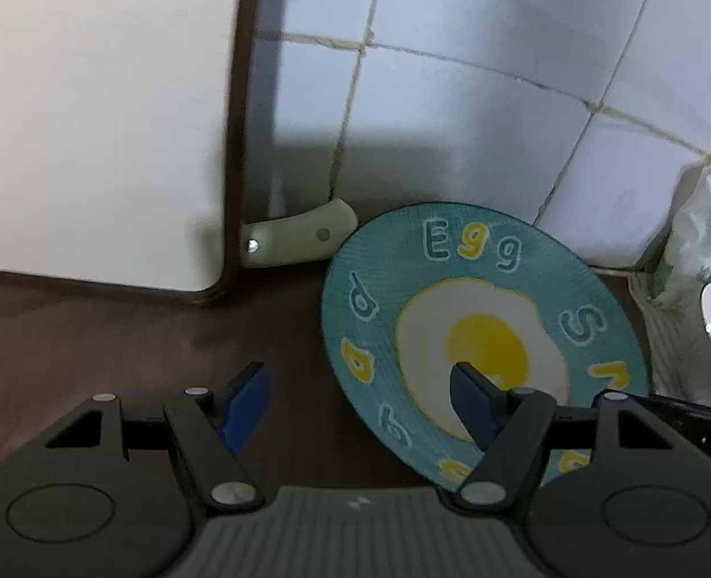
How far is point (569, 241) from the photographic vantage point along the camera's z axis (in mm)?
310

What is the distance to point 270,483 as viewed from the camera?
167 mm

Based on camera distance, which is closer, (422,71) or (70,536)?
(70,536)

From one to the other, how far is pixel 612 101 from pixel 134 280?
0.310 m

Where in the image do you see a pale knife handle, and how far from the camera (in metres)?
[293, 237], 0.234 metres

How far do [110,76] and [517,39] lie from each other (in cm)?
20.6

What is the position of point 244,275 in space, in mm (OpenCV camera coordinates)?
(-63, -8, 238)

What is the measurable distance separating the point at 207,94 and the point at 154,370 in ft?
0.425

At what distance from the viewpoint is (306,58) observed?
0.200 metres

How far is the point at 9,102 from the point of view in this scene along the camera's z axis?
5.46 inches

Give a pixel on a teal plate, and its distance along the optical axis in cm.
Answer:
(380, 312), 23.2 cm

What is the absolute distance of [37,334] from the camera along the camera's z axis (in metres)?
0.181

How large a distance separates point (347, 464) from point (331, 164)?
0.171 metres

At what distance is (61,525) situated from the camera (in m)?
0.046

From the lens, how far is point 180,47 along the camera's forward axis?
14.2 centimetres

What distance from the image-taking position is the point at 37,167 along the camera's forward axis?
163mm

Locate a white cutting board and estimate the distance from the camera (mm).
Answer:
[54,108], 147 mm

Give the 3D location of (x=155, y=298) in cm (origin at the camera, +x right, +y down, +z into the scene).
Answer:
(-10.9, 0.6, 21.4)

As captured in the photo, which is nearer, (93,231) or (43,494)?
(43,494)

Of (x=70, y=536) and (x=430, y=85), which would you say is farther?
(x=430, y=85)
